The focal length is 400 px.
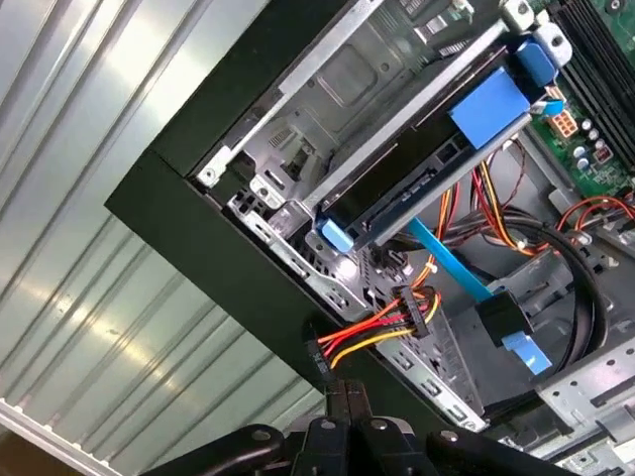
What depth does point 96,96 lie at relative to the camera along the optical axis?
328mm

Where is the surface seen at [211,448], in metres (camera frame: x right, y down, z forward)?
(-0.025, 0.050, 0.094)

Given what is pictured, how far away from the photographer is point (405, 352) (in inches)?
7.57

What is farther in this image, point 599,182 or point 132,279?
point 132,279

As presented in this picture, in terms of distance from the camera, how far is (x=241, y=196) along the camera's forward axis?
0.183 metres

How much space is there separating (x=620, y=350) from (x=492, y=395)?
94 mm

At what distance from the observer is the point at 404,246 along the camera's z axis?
276 millimetres

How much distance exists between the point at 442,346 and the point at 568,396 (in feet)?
0.295

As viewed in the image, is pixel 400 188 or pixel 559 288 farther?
pixel 559 288

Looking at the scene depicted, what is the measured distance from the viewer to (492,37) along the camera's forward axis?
15.4 centimetres

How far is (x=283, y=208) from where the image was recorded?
185 mm

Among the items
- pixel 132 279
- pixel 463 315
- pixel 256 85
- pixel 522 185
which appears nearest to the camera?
pixel 256 85

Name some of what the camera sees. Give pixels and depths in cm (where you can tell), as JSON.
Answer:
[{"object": "flat blue cable", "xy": [451, 262]}, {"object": "computer case", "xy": [190, 212], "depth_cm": 16.9}, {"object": "disk", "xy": [421, 177], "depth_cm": 17.7}]

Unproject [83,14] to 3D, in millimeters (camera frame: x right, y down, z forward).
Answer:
(-180, -172, 306)

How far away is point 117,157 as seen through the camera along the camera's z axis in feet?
1.136

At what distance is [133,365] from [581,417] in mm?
406

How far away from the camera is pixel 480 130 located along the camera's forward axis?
16.4 cm

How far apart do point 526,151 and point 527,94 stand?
0.546 ft
